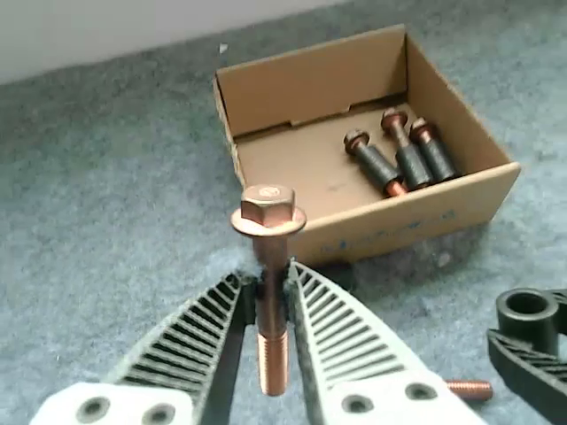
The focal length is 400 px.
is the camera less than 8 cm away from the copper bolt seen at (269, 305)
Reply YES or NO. NO
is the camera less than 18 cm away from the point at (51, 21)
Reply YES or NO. NO
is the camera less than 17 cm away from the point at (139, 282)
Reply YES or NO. NO
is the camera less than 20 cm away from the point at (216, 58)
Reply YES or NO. NO
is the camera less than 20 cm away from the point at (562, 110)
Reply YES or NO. NO
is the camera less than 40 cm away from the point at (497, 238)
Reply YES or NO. YES
